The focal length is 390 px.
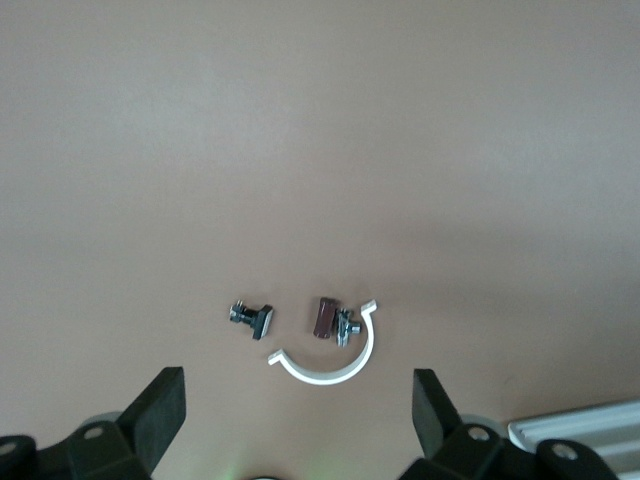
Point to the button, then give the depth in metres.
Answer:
(325, 319), 0.614 metres

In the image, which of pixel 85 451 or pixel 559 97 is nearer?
pixel 85 451

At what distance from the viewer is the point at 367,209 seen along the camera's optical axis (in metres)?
0.602

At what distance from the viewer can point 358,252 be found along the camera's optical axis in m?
0.615

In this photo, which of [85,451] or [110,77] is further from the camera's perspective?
[110,77]

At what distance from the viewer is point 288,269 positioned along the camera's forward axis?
62.1 cm

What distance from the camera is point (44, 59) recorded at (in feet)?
1.850

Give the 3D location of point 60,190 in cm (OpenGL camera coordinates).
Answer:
(-41.1, 8.4, -60.1)

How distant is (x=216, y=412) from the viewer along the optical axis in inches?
26.48

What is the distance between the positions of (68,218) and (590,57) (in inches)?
32.43

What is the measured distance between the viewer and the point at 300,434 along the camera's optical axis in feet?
2.228

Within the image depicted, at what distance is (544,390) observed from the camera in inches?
25.89

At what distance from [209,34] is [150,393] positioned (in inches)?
22.19

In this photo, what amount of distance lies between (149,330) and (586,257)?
0.721 meters

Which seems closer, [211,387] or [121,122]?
[121,122]

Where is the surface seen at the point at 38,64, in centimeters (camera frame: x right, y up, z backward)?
(-41.9, 26.4, -56.6)

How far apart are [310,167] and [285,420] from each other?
1.428 ft

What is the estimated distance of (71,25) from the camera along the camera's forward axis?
0.555 m
